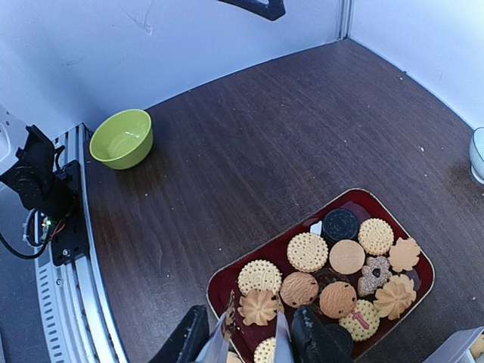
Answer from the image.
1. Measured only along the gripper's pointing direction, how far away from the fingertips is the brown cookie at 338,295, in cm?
approx. 11.4 cm
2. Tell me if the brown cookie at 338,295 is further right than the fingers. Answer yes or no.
yes
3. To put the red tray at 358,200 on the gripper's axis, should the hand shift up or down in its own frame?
down
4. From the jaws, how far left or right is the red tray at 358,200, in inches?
right by 5.7 in
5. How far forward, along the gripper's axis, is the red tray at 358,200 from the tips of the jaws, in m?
approx. 0.213 m
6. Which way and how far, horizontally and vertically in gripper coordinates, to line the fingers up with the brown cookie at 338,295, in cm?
right by 9.9 cm; down by 12.8 cm
